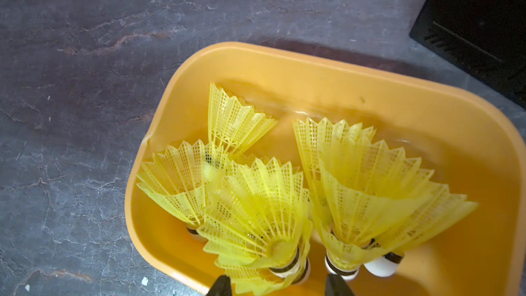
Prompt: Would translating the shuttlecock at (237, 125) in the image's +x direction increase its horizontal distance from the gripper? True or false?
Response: False

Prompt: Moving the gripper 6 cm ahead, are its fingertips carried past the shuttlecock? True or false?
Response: False

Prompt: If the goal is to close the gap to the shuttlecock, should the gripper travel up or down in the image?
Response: up

